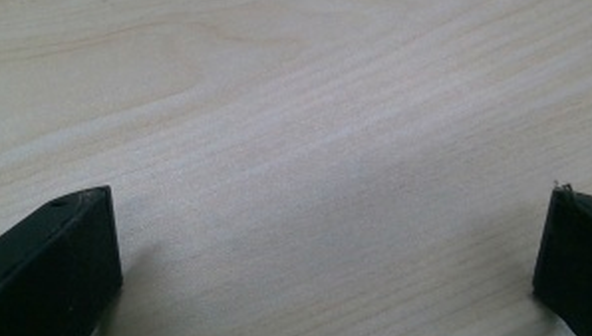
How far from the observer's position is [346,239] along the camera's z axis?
103 millimetres

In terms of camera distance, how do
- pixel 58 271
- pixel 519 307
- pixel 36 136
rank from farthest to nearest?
1. pixel 36 136
2. pixel 519 307
3. pixel 58 271

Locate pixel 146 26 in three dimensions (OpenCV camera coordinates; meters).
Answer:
(-0.047, -0.044, 0.136)

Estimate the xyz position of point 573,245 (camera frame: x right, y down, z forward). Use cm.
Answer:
(4.8, 1.4, 7.5)

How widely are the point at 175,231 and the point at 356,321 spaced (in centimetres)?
4.7

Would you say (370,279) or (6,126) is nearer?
(370,279)

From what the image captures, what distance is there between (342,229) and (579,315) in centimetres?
4.9

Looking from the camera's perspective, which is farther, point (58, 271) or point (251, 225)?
point (251, 225)

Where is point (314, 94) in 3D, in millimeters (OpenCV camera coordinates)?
(5, -21, 123)

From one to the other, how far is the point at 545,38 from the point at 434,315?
0.093 m

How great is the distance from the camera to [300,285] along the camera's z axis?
98 millimetres

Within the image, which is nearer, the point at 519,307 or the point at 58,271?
the point at 58,271

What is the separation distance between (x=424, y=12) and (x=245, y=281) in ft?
0.327

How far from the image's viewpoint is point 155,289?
0.319 feet

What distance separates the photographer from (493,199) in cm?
10.8

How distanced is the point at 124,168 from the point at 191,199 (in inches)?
0.82

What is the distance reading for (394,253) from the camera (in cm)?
10.1

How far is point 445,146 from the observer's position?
0.377ft

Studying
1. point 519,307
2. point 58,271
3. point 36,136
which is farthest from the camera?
point 36,136

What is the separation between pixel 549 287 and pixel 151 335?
0.282ft

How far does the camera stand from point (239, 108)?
0.121 metres

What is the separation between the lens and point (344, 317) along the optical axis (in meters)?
0.094

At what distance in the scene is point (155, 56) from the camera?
0.130m
